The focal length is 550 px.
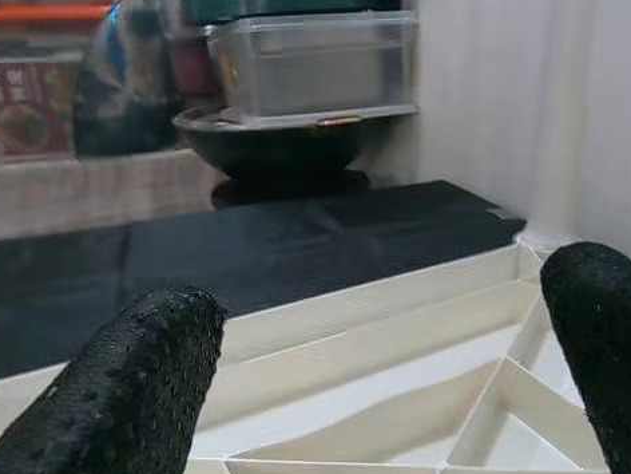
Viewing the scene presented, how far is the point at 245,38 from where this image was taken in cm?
77.8

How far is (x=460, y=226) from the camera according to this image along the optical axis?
602mm

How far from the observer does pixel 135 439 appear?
0.068m

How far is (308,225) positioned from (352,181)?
26.4 cm

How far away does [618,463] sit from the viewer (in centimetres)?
7.5

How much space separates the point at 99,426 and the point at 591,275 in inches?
2.93

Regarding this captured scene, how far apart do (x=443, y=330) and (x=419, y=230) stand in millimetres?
235

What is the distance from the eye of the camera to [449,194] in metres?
0.715

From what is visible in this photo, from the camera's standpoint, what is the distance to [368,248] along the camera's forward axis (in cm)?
56.0

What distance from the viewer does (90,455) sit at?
6.0 cm

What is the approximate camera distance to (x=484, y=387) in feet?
0.947

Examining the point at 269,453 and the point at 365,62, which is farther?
the point at 365,62

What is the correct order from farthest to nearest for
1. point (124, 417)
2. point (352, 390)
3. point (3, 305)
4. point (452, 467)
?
point (3, 305)
point (352, 390)
point (452, 467)
point (124, 417)

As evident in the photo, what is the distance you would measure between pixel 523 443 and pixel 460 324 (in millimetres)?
128

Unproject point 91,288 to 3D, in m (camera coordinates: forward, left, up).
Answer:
(0.514, 0.207, -0.048)

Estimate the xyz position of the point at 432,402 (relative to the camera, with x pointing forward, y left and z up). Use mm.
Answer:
(285, -63, -89)

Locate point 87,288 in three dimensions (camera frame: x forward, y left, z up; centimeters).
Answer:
(51.5, 21.1, -4.8)

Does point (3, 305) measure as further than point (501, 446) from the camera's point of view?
Yes

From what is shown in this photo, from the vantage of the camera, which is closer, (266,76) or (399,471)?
(399,471)

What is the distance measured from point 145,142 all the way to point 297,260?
69.1cm

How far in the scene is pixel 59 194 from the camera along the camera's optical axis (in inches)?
42.88

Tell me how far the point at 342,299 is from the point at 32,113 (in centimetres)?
90.1

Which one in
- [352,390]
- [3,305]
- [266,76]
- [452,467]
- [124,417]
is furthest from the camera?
[266,76]
